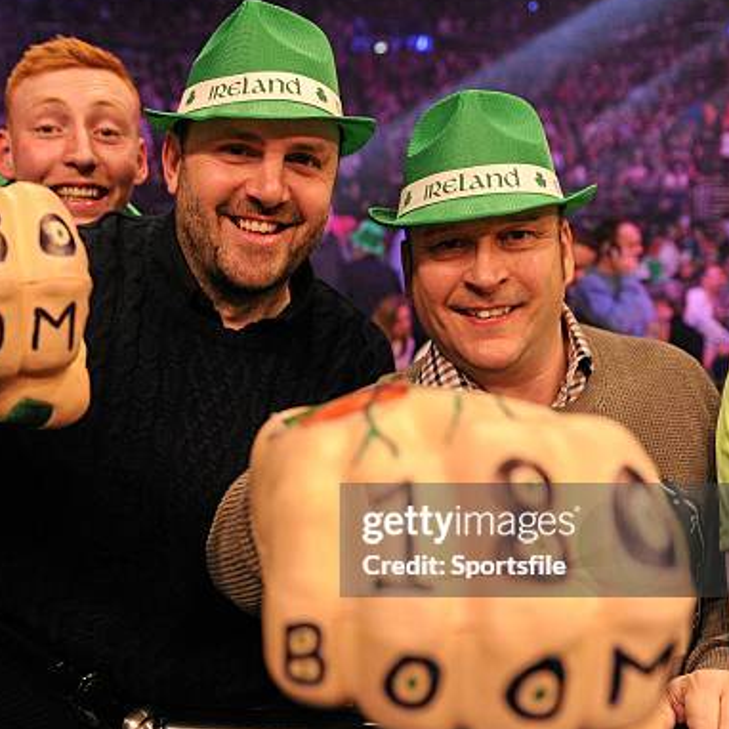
<question>From where this photo was taken, how far away is the large foam hand prop seen at 437,624?
[A] 3.9 feet [B] 8.0 feet [C] 16.5 feet</question>
<answer>[A]</answer>
<question>What's your best estimate of how long the white hat band seen at 260,92 is?
[A] 0.3 feet [B] 0.6 feet</question>
<answer>[B]</answer>
<question>The large foam hand prop seen at 437,624 is how far from the white hat band seen at 260,92?
[A] 4.8 feet [B] 2.8 feet</question>
<answer>[B]</answer>
